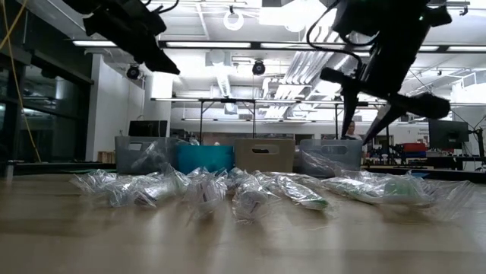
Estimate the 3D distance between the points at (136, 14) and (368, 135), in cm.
58.2
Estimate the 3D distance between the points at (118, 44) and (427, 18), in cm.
58.0
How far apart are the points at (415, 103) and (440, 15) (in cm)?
12.4
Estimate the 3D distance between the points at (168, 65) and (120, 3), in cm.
20.1
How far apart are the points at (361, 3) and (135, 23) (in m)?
0.403
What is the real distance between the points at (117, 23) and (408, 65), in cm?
57.2
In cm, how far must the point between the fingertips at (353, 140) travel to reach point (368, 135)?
2.6
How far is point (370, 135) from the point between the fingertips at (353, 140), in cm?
2.9
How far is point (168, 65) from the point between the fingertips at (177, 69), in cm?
3.2
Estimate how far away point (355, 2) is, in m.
0.341
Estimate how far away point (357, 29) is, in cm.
36.3
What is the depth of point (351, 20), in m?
0.354
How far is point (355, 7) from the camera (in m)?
0.343
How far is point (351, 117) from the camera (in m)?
0.398
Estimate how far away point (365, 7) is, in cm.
34.2
